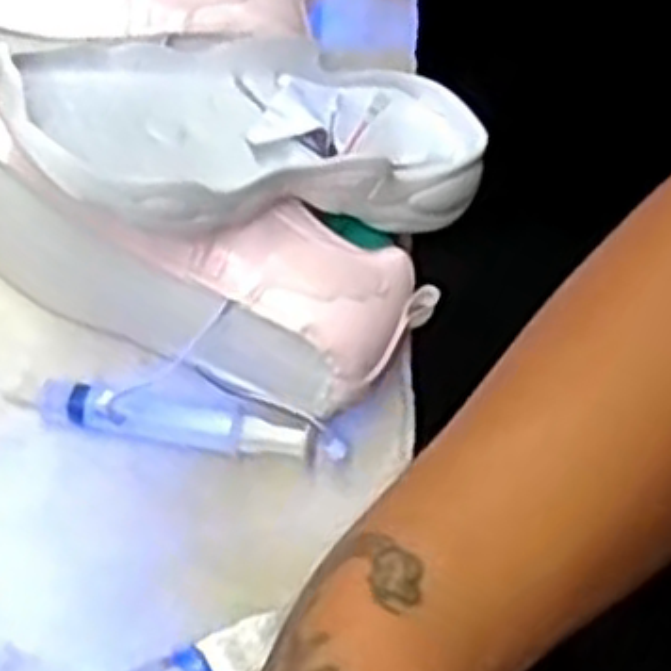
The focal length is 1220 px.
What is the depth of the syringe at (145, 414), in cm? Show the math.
Endpoints: (16, 399), (310, 448)
Physical size ≈ 12.0 cm
Size in pixels = √((310 − 16)² + (448 − 399)²) = 298 px
Depth = focal length × physical size / size in pixels = 1220 × 12.0 / 298 = 49.1 cm
